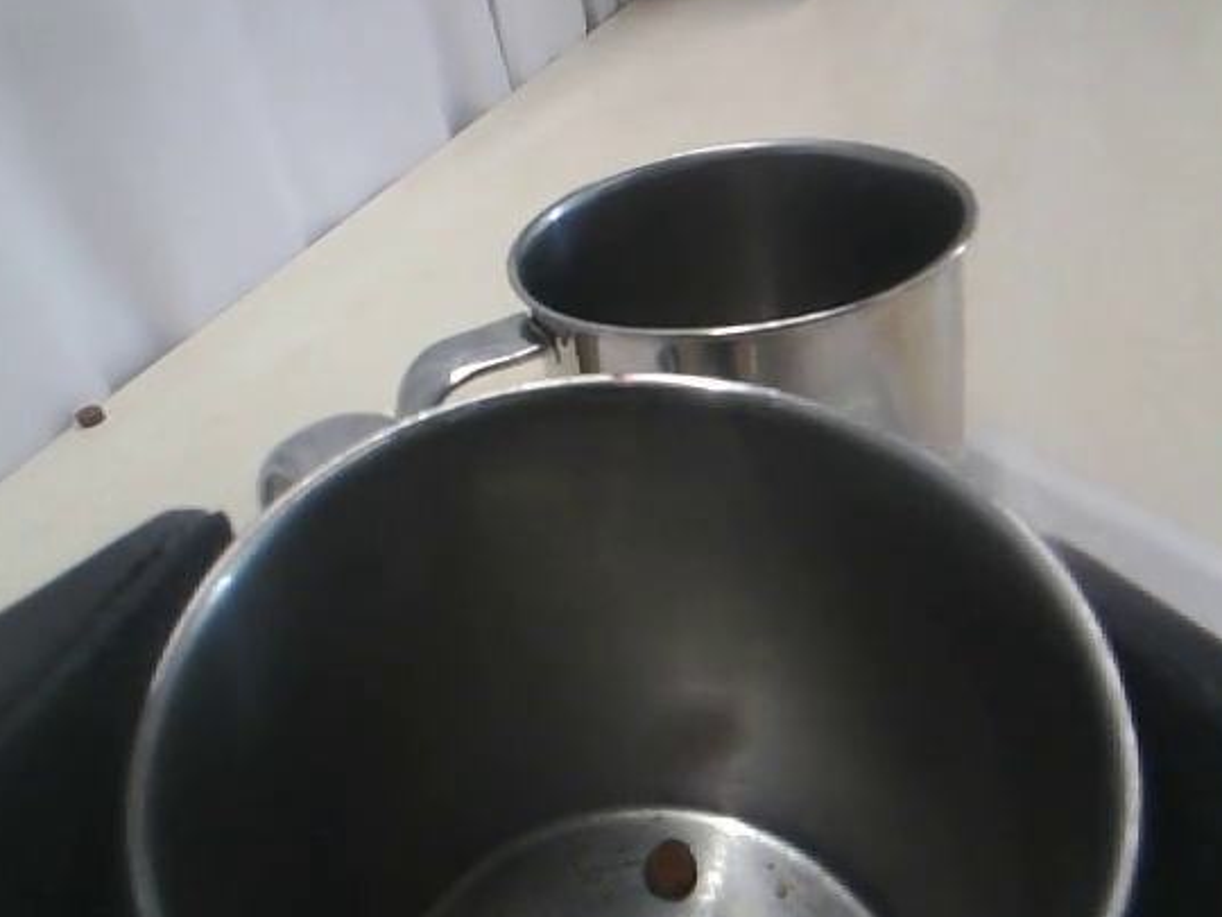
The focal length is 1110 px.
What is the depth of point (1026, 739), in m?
0.080
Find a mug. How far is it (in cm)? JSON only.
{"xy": [788, 263], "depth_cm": 23.9}
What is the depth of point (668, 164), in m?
0.239
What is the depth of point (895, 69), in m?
0.541
